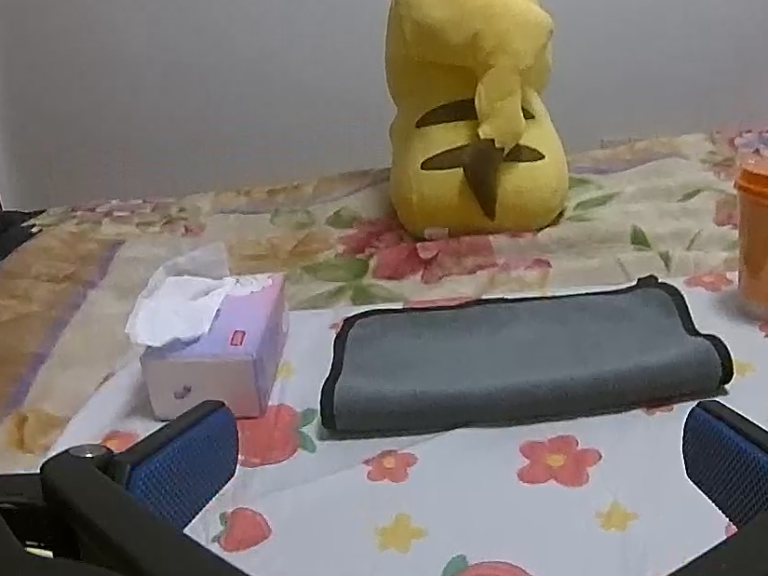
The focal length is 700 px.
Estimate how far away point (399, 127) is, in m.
0.937
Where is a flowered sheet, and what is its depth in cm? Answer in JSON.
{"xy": [551, 497], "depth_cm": 40.2}
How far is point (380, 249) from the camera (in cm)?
88.7
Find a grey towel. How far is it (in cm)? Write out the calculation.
Position in the image: (518, 362)
Opposite edges: (324, 381), (716, 335)
Span in pixels = sqrt((716 - 324)**2 + (381 - 335)**2) = 395 px
Physical span ~ 30.2 cm
Depth = focal length * physical span / span in pixels = 700 * 30.2 / 395 = 53.5 cm
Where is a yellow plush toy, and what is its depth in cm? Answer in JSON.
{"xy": [472, 97], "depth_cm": 86.2}
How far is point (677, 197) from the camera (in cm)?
99.3
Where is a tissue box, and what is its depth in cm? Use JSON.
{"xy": [217, 348], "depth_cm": 48.3}
